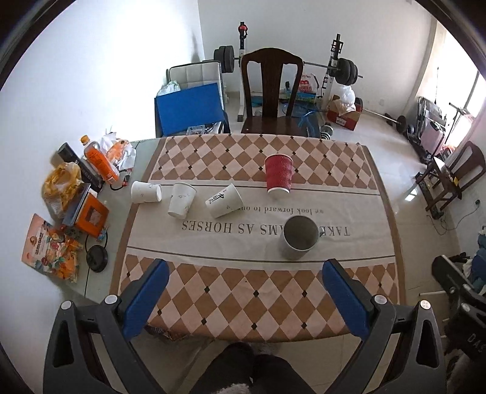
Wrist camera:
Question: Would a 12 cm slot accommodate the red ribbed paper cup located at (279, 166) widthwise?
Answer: yep

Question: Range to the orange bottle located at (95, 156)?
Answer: about 47.5 cm

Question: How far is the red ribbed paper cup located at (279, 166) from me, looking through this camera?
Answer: about 52.2 cm

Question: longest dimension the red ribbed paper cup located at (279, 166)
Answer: about 13.0 cm

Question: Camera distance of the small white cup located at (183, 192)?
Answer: about 50.3 cm

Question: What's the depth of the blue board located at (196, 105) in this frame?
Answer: about 112.6 cm

